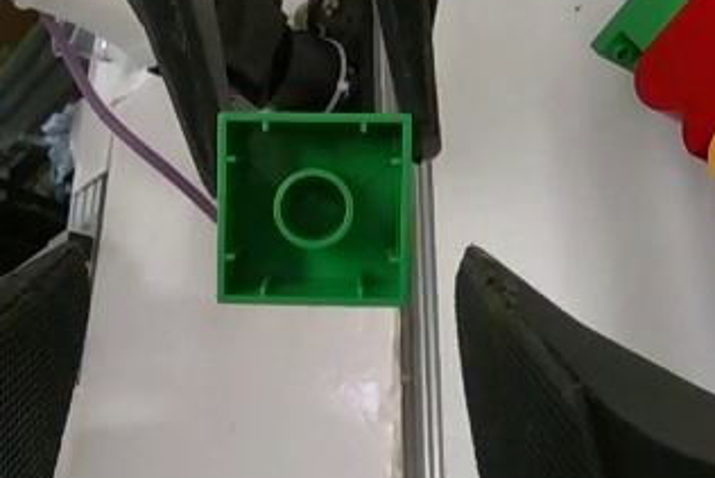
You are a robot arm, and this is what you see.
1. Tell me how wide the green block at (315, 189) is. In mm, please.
around 32 millimeters
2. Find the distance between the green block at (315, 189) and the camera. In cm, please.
around 14.9 centimeters
